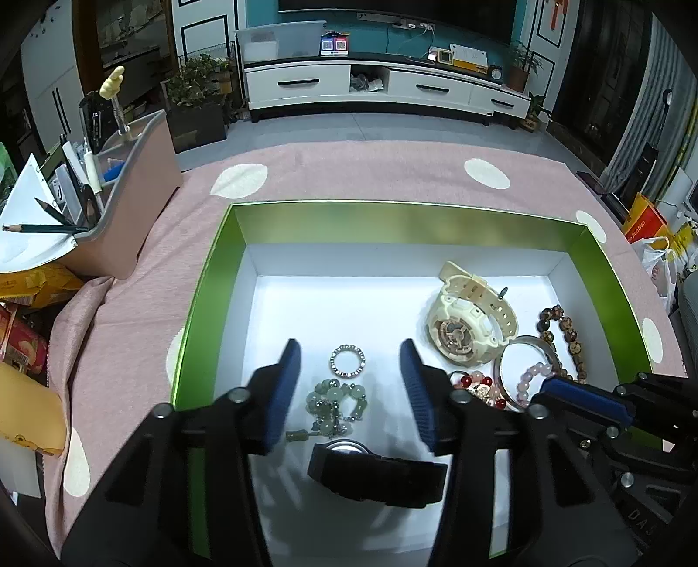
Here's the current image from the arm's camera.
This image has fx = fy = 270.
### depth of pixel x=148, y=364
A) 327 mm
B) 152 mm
B)

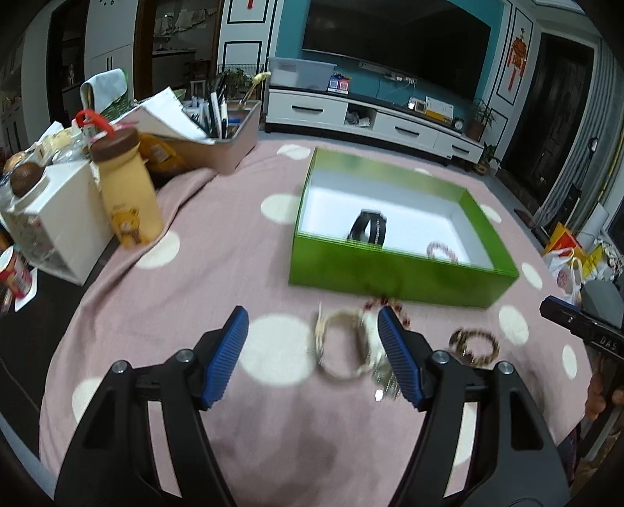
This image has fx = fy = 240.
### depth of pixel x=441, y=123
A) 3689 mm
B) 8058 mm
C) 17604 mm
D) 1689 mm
D)

